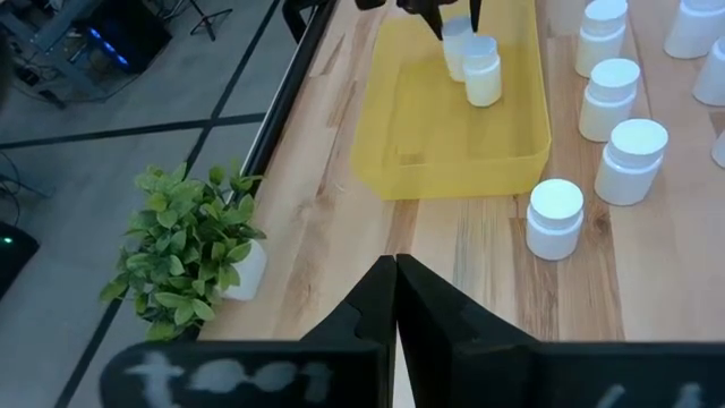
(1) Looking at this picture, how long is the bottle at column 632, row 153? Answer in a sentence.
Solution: The maximum extent of the bottle at column 632, row 153 is roughly 3.0 inches.
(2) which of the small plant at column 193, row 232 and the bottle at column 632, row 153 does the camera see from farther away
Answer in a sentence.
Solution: Depth comparison of the small plant at column 193, row 232 and the bottle at column 632, row 153: the farther is the small plant.
